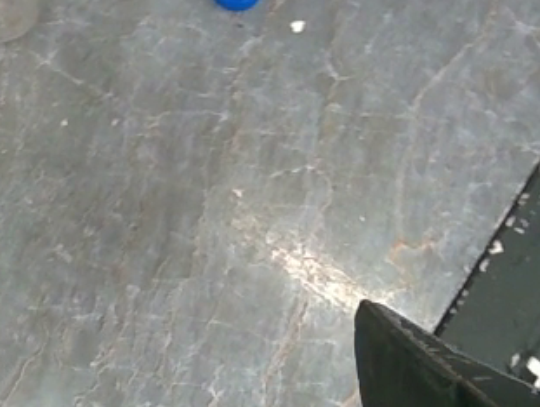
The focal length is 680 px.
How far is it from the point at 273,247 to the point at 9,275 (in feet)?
0.439

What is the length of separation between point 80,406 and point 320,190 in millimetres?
164

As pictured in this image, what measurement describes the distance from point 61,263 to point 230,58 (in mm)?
140

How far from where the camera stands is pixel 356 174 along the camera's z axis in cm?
37.0

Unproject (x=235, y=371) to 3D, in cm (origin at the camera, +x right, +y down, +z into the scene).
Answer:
(-1.8, 8.4, 33.7)

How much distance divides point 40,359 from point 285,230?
139 mm

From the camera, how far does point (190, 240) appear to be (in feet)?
1.131

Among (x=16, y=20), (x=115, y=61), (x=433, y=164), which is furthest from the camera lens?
(x=433, y=164)

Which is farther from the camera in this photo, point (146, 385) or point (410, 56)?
point (410, 56)

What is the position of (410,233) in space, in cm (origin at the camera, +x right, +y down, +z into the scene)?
(7.3, 1.6, 37.0)

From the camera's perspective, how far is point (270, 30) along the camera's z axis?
37.5 cm

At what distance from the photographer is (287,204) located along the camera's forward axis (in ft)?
1.177

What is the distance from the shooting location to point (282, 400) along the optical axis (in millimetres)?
339

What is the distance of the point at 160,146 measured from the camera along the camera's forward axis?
1.150 ft

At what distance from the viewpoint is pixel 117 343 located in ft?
1.076

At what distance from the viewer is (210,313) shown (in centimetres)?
34.0

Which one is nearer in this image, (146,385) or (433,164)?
(146,385)

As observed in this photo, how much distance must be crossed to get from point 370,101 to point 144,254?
0.147 m

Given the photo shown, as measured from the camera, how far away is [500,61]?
39.9 centimetres

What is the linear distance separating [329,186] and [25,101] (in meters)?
0.164

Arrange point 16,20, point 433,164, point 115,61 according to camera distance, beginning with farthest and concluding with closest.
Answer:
point 433,164
point 115,61
point 16,20

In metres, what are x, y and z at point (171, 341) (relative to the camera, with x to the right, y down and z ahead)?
(-0.050, 0.069, 0.333)

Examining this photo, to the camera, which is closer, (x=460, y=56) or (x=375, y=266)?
(x=375, y=266)
